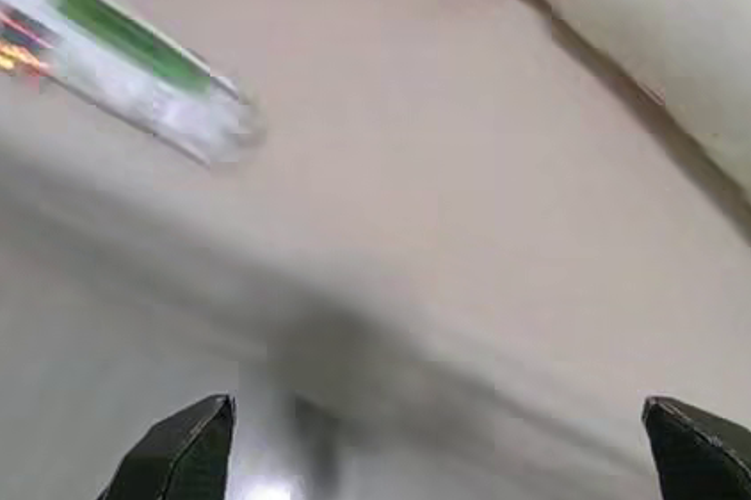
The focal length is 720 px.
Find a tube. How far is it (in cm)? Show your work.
Pixel: (95, 40)
Edges: (59, 82), (115, 2)
Span in pixels = √((115 − 59)² + (82 − 2)²) = 98 px
Actual span ≈ 3.8 cm
Depth = focal length × actual span / span in pixels = 720 × 3.8 / 98 = 27.9 cm
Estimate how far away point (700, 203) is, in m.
0.286
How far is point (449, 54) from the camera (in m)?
0.285
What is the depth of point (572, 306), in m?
0.278
